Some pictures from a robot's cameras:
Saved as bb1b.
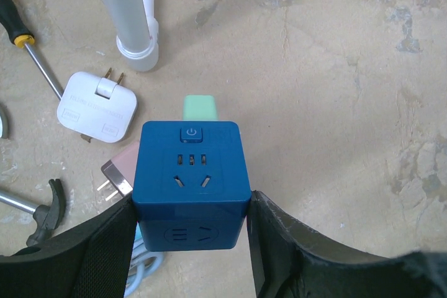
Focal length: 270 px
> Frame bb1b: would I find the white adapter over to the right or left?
Left.
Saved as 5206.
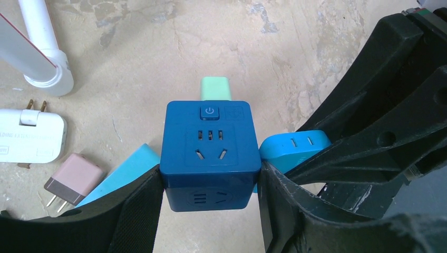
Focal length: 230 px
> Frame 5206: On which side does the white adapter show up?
Left.
